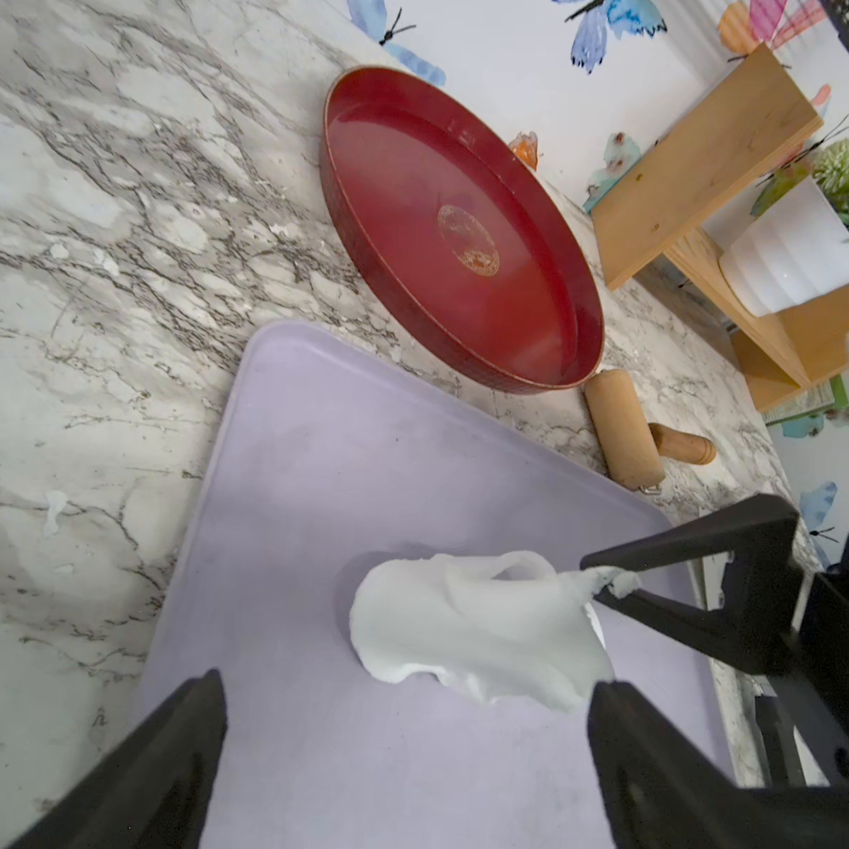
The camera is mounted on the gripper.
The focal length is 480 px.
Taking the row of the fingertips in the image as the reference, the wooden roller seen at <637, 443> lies above it.
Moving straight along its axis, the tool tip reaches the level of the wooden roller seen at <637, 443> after 28 cm.
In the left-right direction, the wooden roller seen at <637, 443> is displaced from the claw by 19 cm right.
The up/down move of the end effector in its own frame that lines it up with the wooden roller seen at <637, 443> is 9 cm down.
